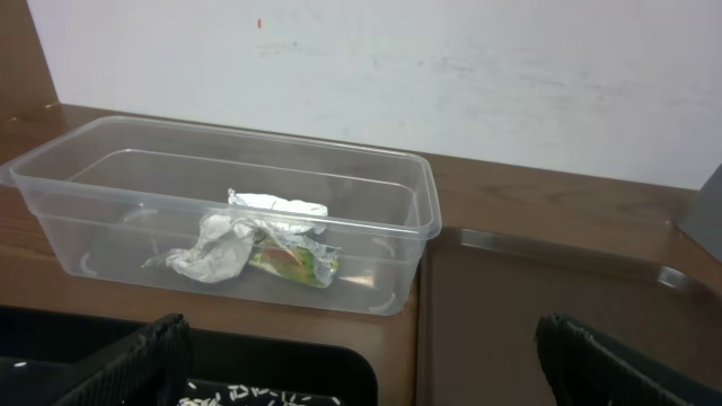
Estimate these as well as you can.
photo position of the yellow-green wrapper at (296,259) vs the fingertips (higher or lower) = Higher
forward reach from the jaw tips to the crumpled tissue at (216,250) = 6.3 inches
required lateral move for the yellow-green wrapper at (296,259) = Left
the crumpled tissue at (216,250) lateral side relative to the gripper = Left
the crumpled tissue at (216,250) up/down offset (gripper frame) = 3.2 inches down
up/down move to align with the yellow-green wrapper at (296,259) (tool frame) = 3.4 inches down
